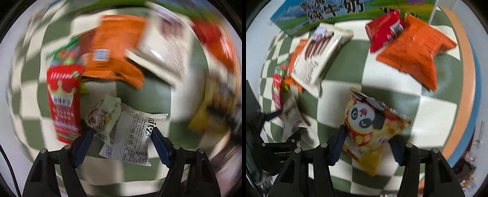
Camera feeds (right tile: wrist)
What is the direct line distance between the spot at pixel (353, 31) and the white chocolate-stick packet near (318, 53)? [centimeters] Just the number. 6.3
Find the distance between the spot at pixel (405, 115) and the spot at pixel (340, 50). [centimeters] Just the number. 12.6
how far is the spot at pixel (307, 72) from the spot at pixel (441, 112) in real life
[centimeters] Just the number. 19.7
Range to the white chocolate-stick packet near (318, 53)? [centimeters] Just the number. 10.6
